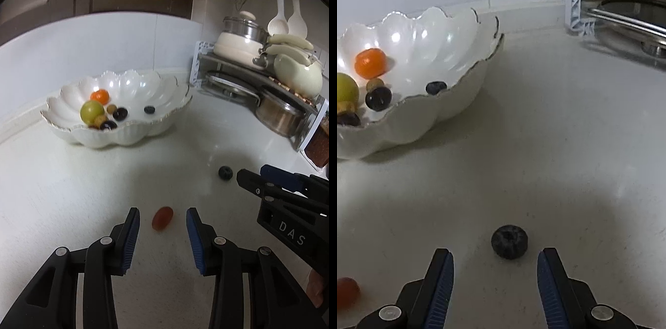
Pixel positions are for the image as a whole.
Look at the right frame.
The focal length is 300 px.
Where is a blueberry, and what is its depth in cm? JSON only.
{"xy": [510, 240], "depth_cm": 17.9}
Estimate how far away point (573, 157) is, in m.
0.243
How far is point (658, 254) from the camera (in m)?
0.175
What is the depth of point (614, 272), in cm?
17.1
